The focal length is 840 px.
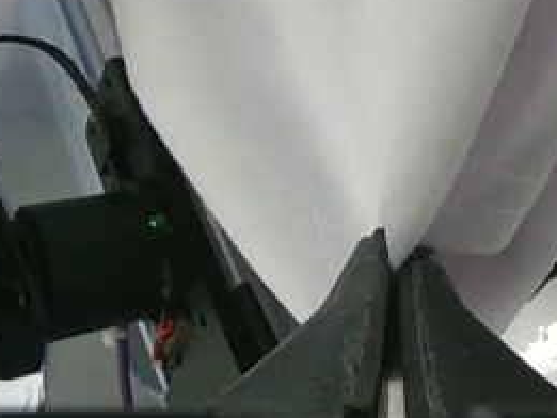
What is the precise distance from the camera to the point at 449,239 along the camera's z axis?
0.476ft

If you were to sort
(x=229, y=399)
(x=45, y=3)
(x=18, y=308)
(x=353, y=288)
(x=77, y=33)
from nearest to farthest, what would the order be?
(x=229, y=399), (x=353, y=288), (x=18, y=308), (x=77, y=33), (x=45, y=3)

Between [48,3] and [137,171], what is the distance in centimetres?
16.9

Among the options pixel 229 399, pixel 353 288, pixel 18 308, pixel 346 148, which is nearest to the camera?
pixel 229 399

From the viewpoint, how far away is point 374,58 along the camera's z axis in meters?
0.144

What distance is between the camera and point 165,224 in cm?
39.8

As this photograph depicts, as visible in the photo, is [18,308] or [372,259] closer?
[372,259]

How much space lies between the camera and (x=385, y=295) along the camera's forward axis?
4.57 inches

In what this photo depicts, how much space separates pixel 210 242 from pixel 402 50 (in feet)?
0.869

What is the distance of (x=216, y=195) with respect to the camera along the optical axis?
21.1 cm

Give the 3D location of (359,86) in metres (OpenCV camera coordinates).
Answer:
(0.015, -0.022, 0.151)

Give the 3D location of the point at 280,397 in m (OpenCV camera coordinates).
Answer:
(0.000, 0.018, 0.083)

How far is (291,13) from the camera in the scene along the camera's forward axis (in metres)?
0.171

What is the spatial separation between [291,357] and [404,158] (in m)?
0.050

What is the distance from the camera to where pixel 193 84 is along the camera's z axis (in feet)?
0.694

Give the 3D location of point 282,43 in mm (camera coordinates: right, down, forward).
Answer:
(1, -35, 177)

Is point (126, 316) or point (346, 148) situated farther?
point (126, 316)

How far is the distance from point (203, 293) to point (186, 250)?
0.073 feet

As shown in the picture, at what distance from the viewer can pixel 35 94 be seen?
1.927 feet

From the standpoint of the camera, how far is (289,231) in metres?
0.187

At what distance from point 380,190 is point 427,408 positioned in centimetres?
6.5

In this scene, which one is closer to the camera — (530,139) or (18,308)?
(530,139)

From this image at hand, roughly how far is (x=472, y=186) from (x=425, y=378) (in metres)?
0.061
